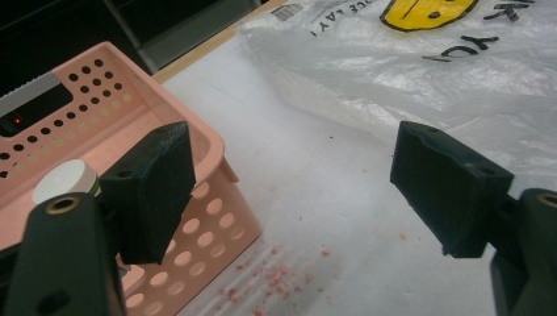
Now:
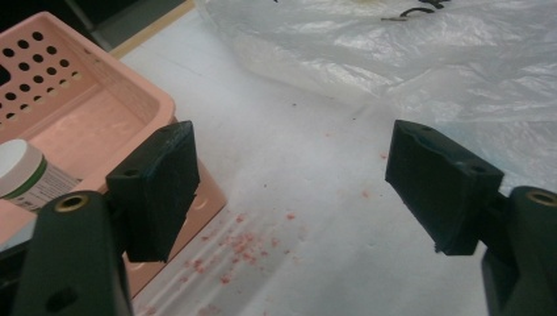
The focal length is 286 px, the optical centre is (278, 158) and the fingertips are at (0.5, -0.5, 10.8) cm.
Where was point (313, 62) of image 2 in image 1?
[354, 102]
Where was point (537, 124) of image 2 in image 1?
out of view
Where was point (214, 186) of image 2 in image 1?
[250, 215]
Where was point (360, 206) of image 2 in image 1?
[397, 248]
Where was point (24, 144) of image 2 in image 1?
[82, 164]
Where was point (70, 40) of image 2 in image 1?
[124, 66]
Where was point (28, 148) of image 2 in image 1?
[85, 168]
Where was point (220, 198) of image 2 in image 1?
[255, 227]
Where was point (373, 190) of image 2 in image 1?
[411, 233]
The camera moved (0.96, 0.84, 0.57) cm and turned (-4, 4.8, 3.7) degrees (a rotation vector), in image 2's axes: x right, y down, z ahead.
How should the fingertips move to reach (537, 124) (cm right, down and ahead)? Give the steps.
Match in image 1: out of view, so can't triangulate
Estimated depth ≈ 16.4 cm
Right of the camera ≈ 15.0 cm
Down from the camera ≈ -2.0 cm
From the fingertips = (right, down, depth) − fingertips = (15.0, -2.0, 16.4) − (0.5, -0.5, 10.8) = (14.5, -1.5, 5.6) cm
Would closing now pinch that exact spot? no
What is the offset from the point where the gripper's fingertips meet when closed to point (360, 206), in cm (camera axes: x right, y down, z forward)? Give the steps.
Match in image 1: (397, 248)
Lens distortion: small
Without the rotation = (397, 248) rotated by (4, -4.8, -3.7) degrees = (373, 217)
Disparity in x = 373 − 360 = 13 px
Pixels from centre = 373 − 278 = 95 px
Depth = (focal length × move right − pixels from centre × move ahead) ÷ disparity = (286 × 0.96 − 95 × 0.57) ÷ 13 = (274.56 − 54.15) ÷ 13 = 220.41 ÷ 13 = 17.0 cm
Right of the camera = (x − centre x) × depth ÷ focal length = (360 − 278) × 17.0 ÷ 286 = 4.9 cm
Down from the camera = (y − centre y) × depth ÷ focal length = (206 − 158) × 17.0 ÷ 286 = 2.9 cm
From the fingertips = (right, down, depth) − fingertips = (4.9, 2.9, 17.0) − (0.5, -0.5, 10.8) = (4.4, 3.4, 6.2) cm
Would closing now pinch that exact spot? no
